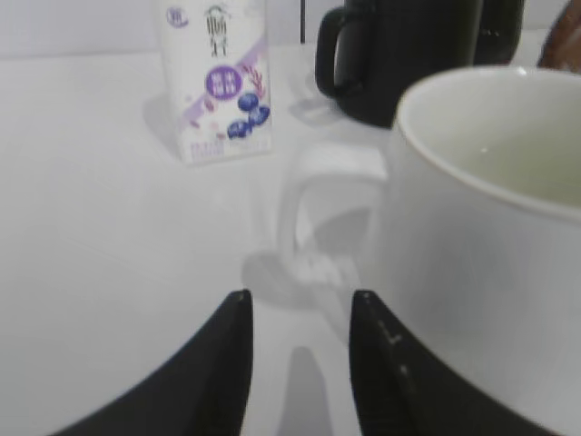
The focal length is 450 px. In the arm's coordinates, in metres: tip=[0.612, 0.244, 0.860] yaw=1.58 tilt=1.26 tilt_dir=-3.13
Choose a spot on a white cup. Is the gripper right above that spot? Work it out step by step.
White cup: at (490, 227)
Where the gripper would land: (297, 405)
Error right in the picture ≈ 0.040 m
Error up in the picture ≈ 0.001 m
Picture right, in the arm's axes = (cos(yaw), sin(yaw)) = (cos(1.58), sin(1.58)) = (-0.009, 1.000)
Picture up, in the arm's axes = (-sin(yaw), cos(yaw)) = (-1.000, -0.009)
Move = error right * picture right + error up * picture up = 0.040 * (-0.009, 1.000) + 0.001 * (-1.000, -0.009) = (-0.001, 0.040) m
Target = tip + move = (0.612, 0.244) + (-0.001, 0.040) = (0.611, 0.284) m
Distance to move = sqrt((-0.001)^2 + 0.040^2) = 0.040 m
Lined up (within 0.02 m)? 0.040 >= 0.02, so no
